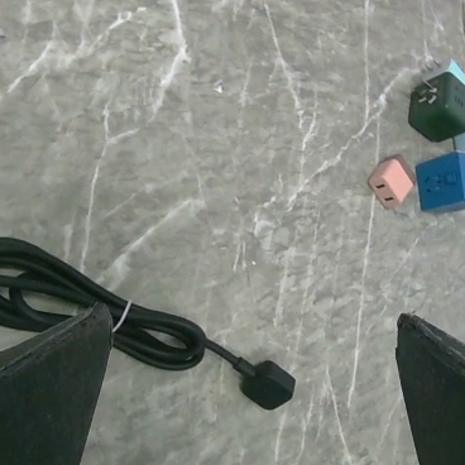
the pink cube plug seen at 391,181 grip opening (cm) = 5
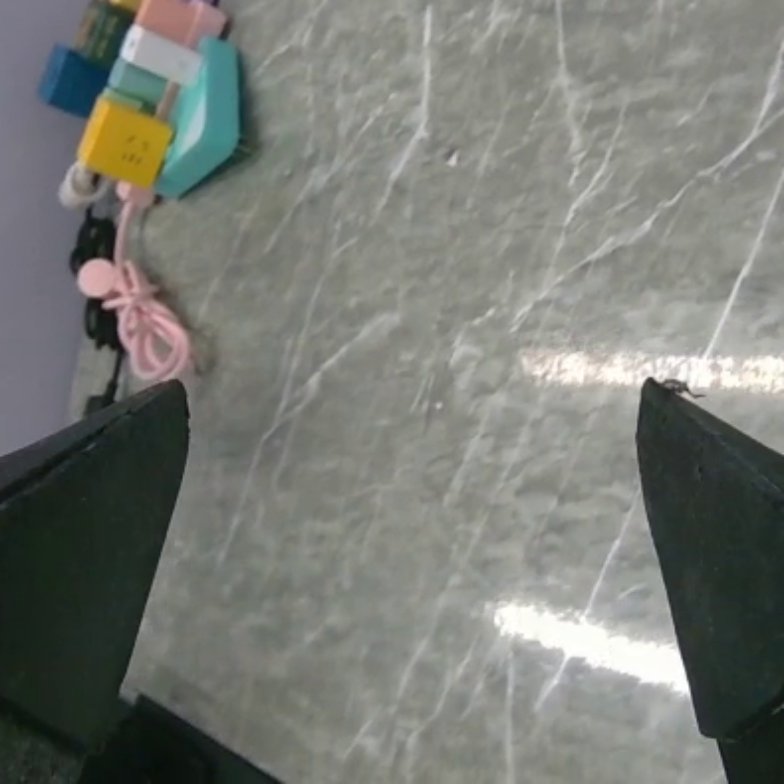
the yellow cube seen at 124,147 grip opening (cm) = 7
